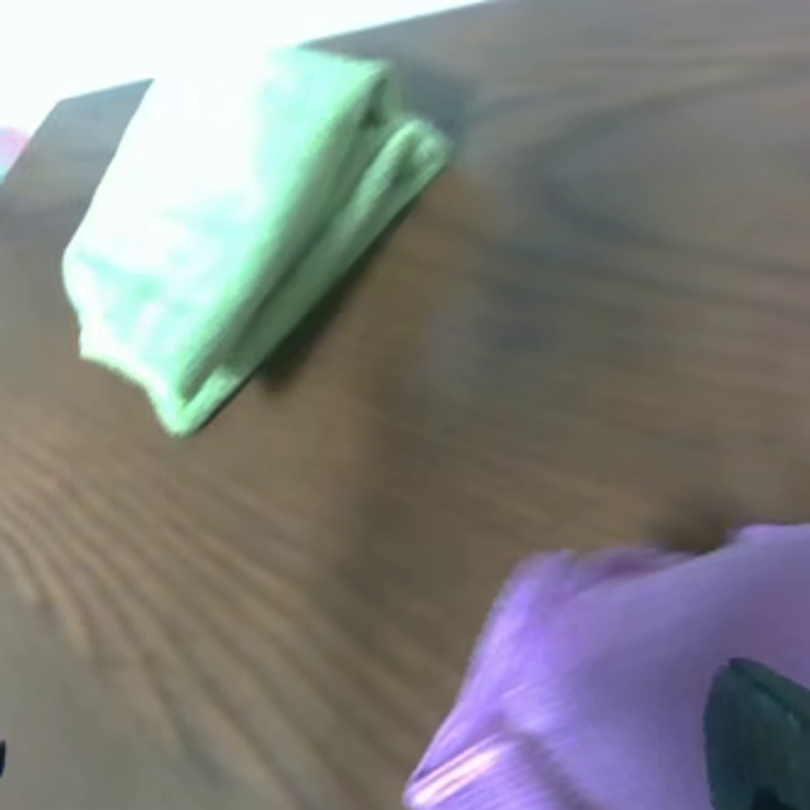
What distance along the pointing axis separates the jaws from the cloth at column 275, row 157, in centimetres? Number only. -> 26
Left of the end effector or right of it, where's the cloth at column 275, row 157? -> left
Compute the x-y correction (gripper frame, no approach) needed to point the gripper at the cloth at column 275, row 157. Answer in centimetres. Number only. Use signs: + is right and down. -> [-3, -4]
